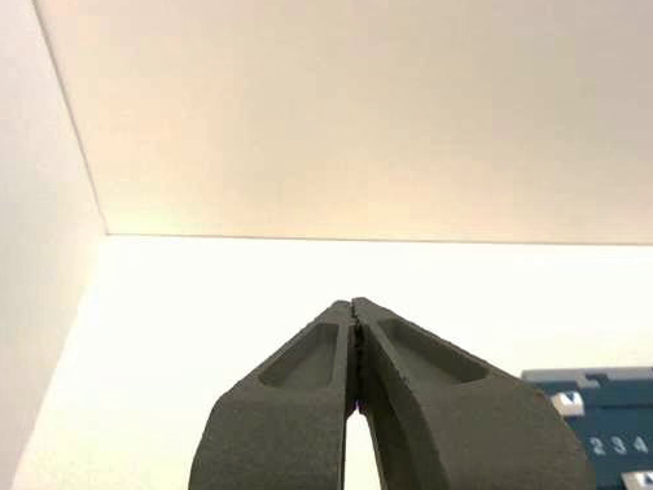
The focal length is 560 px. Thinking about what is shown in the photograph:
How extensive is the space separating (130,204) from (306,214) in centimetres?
18.9

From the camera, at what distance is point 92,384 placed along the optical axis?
0.501 m

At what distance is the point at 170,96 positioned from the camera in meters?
0.508

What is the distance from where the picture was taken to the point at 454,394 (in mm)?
87

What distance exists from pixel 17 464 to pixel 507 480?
1.606 ft

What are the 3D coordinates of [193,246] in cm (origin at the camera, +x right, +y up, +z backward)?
(-14.6, -0.2, -61.5)

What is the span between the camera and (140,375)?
50.9 cm

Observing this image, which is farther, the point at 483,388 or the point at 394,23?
the point at 394,23

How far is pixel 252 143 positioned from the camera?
54.3 centimetres

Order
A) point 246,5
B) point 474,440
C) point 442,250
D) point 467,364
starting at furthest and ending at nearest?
1. point 442,250
2. point 246,5
3. point 467,364
4. point 474,440

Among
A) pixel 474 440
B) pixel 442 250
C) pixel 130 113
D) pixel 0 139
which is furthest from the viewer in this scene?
pixel 442 250

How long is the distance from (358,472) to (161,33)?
1.310 feet

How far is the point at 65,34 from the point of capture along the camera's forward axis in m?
0.469

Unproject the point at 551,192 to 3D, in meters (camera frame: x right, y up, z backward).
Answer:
(0.232, 0.055, -0.583)

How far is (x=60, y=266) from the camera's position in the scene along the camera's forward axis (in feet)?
1.702

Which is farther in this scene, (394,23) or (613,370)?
(394,23)

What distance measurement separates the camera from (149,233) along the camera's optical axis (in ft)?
2.051

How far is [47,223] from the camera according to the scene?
0.492m

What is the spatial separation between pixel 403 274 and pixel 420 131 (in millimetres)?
152

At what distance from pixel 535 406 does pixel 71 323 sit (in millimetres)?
541

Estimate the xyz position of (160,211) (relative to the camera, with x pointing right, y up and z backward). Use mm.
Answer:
(-180, 36, -604)

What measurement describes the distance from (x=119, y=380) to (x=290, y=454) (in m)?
0.478

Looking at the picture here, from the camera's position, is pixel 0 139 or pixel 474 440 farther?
pixel 0 139
